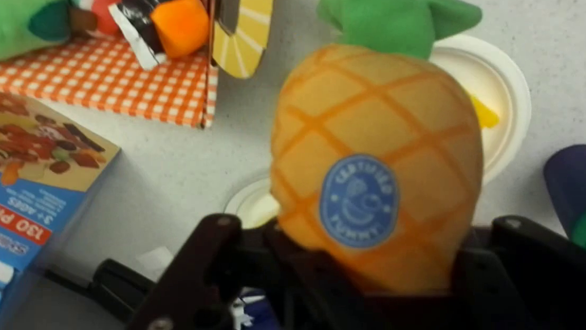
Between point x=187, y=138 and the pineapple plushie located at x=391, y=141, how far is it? 312 mm
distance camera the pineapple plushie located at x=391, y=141 106 mm
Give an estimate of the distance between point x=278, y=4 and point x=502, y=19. 173 mm
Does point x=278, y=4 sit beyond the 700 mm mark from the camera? no
